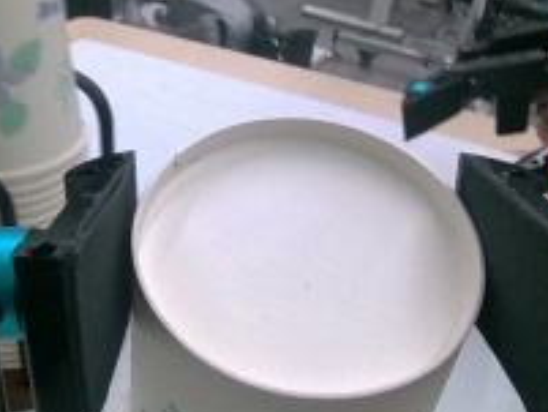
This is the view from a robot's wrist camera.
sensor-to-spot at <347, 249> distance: 9.2 cm
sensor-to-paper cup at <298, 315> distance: 8.4 cm
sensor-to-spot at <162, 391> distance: 8.6 cm
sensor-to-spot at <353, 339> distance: 8.2 cm
